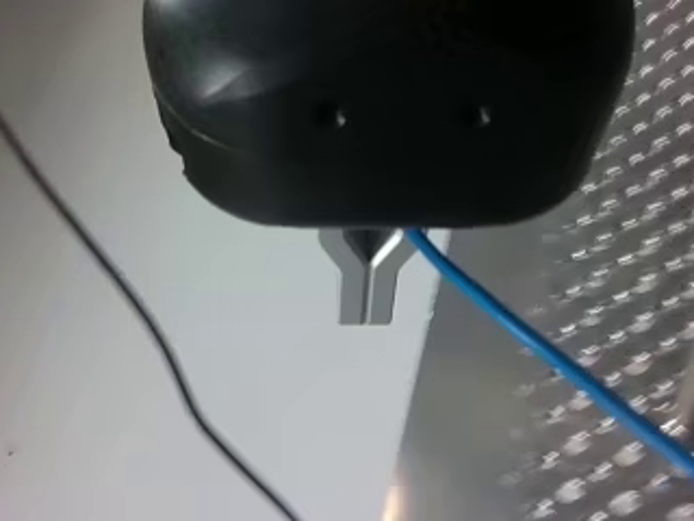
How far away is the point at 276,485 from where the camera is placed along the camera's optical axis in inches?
12.11

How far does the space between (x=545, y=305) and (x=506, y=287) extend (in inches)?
0.80

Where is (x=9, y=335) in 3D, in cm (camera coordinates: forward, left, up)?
(41.2, 21.5, -4.8)

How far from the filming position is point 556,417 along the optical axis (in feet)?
0.937

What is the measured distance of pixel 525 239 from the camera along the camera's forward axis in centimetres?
33.4

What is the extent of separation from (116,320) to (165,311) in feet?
0.118

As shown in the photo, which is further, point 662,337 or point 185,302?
point 185,302

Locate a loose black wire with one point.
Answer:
(122, 287)

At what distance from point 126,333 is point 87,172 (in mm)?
151

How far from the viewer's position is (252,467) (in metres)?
0.317

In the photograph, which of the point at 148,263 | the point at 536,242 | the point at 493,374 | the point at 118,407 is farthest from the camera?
the point at 148,263

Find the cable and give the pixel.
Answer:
[543, 352]

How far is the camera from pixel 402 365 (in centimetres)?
32.1

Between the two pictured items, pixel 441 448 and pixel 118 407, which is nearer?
pixel 441 448

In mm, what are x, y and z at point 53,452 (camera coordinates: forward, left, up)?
(356, 163, -106)

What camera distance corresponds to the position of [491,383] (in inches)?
11.86

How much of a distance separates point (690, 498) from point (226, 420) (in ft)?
0.686

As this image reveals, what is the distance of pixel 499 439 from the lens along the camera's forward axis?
0.942 ft

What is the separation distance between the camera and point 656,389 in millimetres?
281
